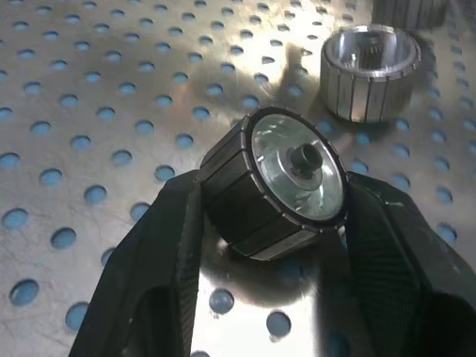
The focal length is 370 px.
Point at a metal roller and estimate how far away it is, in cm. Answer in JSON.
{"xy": [379, 91], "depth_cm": 13.6}
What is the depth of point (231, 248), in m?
0.106
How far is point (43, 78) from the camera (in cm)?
14.9
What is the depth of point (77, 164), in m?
0.121
